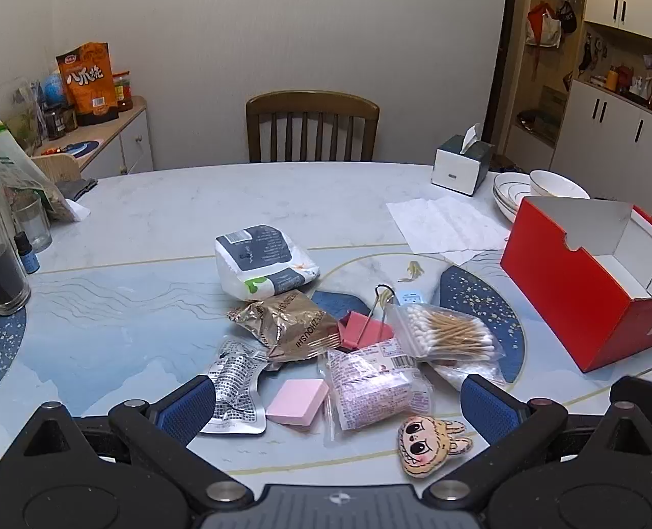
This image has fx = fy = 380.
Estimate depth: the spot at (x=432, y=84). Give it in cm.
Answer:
128.5 cm.
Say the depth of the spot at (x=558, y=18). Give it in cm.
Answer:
219.9 cm.
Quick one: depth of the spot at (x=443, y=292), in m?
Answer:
0.444 m.
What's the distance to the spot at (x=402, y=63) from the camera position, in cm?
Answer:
122.2 cm.
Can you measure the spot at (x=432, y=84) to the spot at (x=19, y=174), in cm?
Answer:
132.5 cm.
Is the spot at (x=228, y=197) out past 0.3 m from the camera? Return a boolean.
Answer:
True
